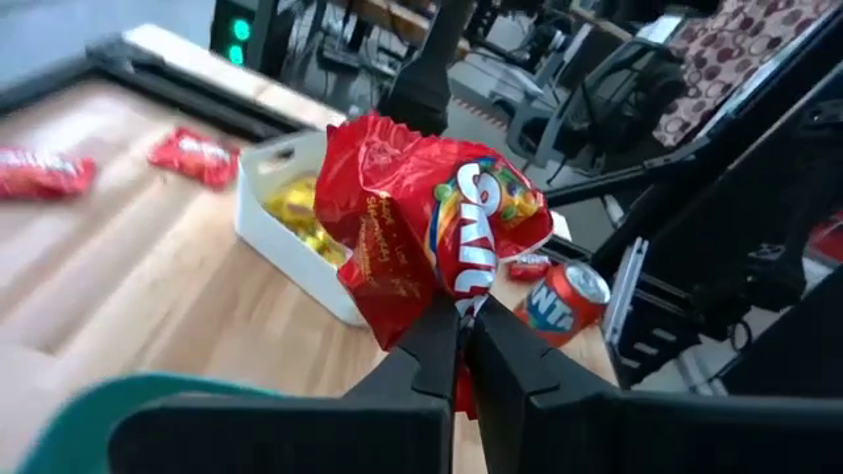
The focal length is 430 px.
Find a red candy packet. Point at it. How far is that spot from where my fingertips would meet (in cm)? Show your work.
Where the fingertips would meet: pixel (463, 315), depth: about 11.0 cm
Red candy packet: pixel (428, 204), depth: about 9.8 cm
Ahead = object depth - fingertip depth = 9.8 - 11.0 = -1.2 cm
Right of the fingertips: about -0.9 cm
Down from the fingertips: about -2.7 cm
Total distance = sqrt(ahead^2 + right^2 + down^2) = sqrt((-1.2)^2 + (-0.9)^2 + (-2.7)^2) = 3.1 cm
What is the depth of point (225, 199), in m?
0.466
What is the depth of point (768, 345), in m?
1.939
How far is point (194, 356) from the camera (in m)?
0.333
